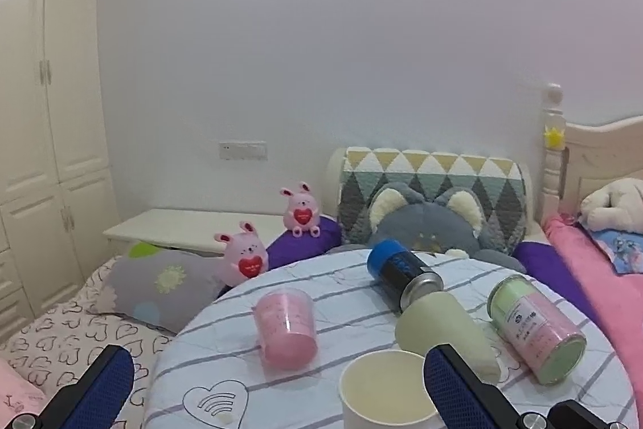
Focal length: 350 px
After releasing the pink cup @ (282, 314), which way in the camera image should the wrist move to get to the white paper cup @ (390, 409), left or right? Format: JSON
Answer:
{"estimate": "right"}
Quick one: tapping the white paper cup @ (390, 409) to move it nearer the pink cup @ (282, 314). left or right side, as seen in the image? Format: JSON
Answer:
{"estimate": "right"}
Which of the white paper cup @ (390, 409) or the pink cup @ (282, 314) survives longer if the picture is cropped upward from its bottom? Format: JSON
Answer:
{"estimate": "the pink cup"}
